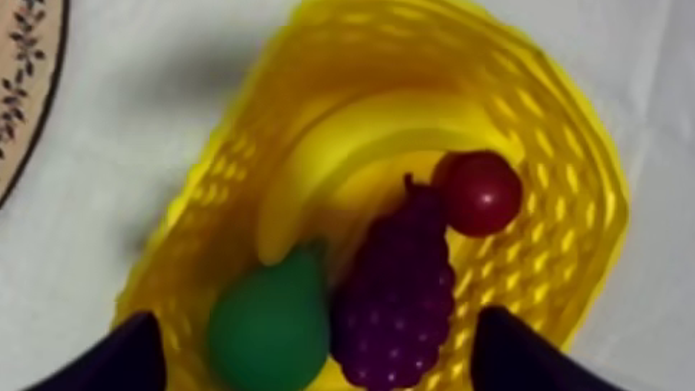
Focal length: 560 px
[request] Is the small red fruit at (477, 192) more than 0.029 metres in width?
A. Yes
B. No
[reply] A. Yes
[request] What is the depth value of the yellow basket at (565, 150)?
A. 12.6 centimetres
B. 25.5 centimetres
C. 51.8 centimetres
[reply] B. 25.5 centimetres
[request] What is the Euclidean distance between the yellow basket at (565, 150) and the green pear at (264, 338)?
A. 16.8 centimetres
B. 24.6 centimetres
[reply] A. 16.8 centimetres
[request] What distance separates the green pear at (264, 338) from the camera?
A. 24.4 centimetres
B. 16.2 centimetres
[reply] A. 24.4 centimetres
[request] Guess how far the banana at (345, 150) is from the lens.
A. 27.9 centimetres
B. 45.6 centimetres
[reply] A. 27.9 centimetres
